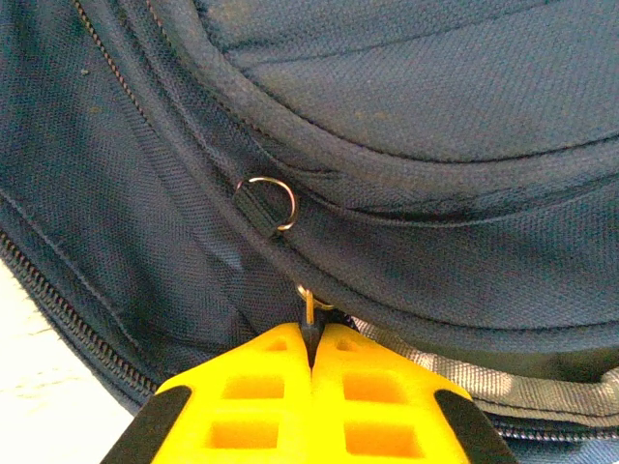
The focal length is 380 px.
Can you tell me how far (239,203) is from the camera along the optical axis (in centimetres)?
8.5

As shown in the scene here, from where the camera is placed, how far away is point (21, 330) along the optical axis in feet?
0.43

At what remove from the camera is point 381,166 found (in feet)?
0.24

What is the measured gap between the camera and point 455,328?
8.1 centimetres

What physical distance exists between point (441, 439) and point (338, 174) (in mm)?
50

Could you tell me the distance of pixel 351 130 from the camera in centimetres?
7.3

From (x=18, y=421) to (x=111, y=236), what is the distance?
84 millimetres

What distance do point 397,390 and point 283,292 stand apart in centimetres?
3.8

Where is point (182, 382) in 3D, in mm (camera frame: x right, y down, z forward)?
(-22, 27, 66)

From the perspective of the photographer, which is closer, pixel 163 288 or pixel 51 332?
pixel 163 288

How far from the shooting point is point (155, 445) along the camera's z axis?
51mm

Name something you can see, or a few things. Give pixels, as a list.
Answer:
- metal ring [272,203]

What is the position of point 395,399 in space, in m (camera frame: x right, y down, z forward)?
(0.016, 0.031, 0.068)

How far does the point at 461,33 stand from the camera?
0.219 ft

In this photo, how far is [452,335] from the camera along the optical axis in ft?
0.26

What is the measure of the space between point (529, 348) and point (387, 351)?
0.03 m

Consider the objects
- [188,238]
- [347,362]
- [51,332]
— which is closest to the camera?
[347,362]

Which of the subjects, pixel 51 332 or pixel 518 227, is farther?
pixel 51 332
